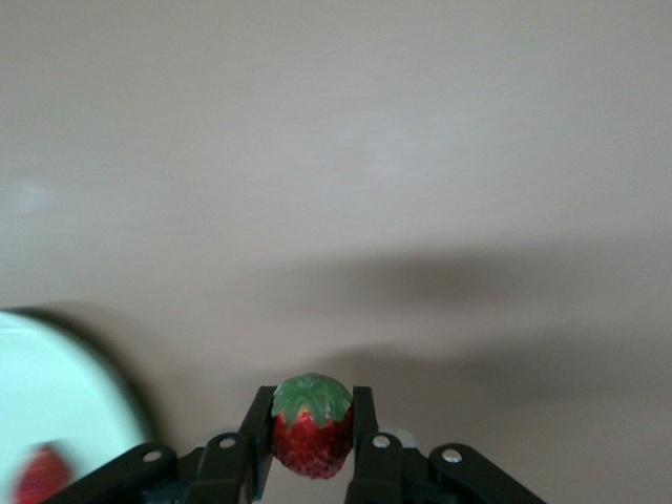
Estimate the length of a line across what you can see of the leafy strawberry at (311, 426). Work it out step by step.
Real size ≈ 3.4 cm
Edge pixels: (311, 373), (311, 478)
Apparent size = 478 − 373 = 105 px
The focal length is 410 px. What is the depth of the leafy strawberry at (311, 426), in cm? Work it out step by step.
Depth = focal length × real size ÷ apparent size = 410 × 3.4 ÷ 105 = 13.3 cm
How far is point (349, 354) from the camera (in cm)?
21.8
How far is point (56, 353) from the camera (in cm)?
24.8
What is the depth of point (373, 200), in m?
0.21
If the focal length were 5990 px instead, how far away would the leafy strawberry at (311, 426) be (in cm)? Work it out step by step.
Depth = focal length × real size ÷ apparent size = 5990 × 3.4 ÷ 105 = 194.0 cm
